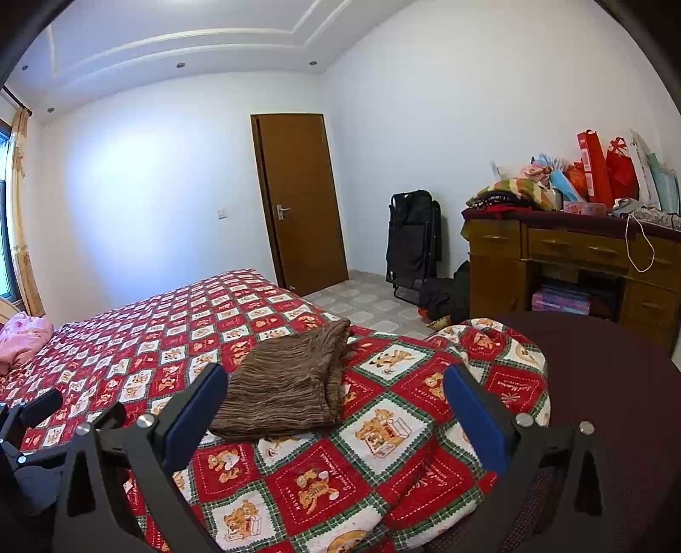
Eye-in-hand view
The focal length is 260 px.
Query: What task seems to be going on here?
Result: A pair of grippers seems to be handling or folding a piece of brown fabric on a bed.
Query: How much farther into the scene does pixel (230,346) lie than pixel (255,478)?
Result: 0.321 metres.
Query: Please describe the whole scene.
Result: This is a bedroom with white walls, where a bed with a red patterned cover fills much of the view and a folded brown cloth lies on top. A wooden desk piled with bags and other items stands on the right, and a door is set in the far wall. Dark gripper parts reach in from the bottom of the picture.
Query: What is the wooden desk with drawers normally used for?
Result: It is normally used for working or writing at and for storing things in its drawers.
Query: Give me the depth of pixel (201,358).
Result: 0.473 metres.
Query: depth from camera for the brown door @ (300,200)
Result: 2.417 metres.
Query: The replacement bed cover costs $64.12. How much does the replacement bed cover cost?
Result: The replacement bed cover costs $64.12.
